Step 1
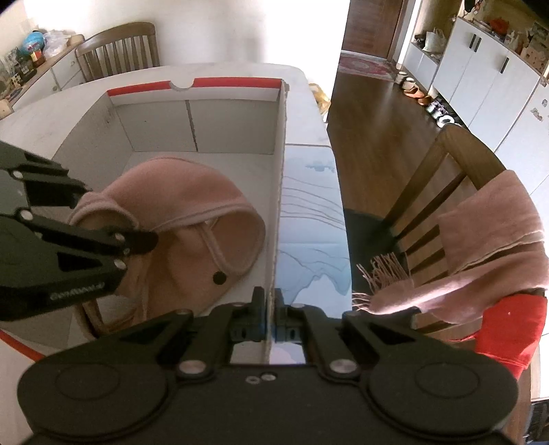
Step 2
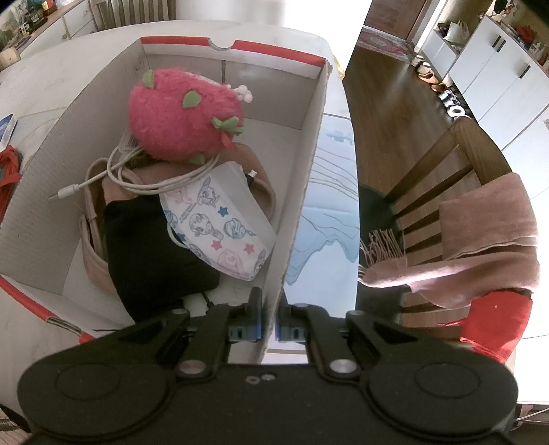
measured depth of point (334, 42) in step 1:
93.0cm
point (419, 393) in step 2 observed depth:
4.1cm
